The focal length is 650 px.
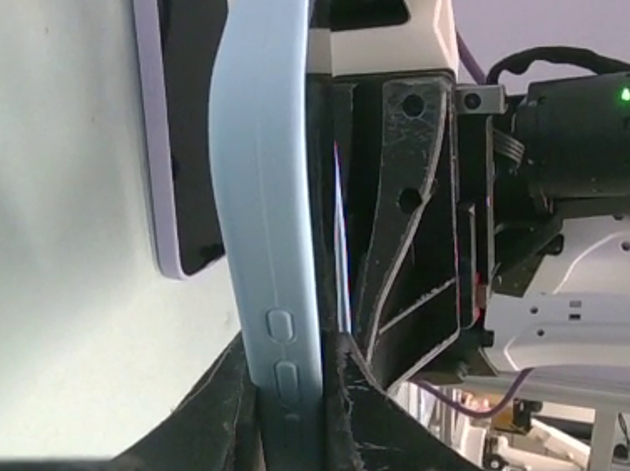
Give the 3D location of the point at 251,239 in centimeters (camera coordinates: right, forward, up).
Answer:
(-0.9, 8.9, -0.1)

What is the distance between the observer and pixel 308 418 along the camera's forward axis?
106 mm

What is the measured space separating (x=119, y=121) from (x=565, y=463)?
1408 mm

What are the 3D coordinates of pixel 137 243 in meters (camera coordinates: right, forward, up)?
(-0.084, 0.306, -0.004)

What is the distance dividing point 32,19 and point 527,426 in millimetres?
1445

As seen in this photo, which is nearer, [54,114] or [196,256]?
[54,114]

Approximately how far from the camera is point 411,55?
23.8cm

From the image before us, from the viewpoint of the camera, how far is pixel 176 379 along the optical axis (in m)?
0.349

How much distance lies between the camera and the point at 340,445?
0.269ft

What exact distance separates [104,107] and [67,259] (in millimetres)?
67

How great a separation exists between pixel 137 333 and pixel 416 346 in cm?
14.1

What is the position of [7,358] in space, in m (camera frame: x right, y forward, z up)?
(-0.112, 0.233, -0.045)

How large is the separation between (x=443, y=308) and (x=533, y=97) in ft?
0.380

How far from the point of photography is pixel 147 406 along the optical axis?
12.71 inches

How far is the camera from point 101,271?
0.281 m

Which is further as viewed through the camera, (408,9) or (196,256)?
(196,256)

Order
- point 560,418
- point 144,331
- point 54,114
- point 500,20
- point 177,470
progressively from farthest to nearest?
point 560,418 → point 500,20 → point 144,331 → point 54,114 → point 177,470

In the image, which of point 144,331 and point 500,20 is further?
point 500,20

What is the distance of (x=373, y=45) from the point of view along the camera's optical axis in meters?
0.238

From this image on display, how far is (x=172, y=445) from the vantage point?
0.081 m

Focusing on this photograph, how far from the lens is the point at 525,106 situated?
0.301 meters

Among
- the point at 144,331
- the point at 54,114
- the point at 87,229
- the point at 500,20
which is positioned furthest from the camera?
the point at 500,20
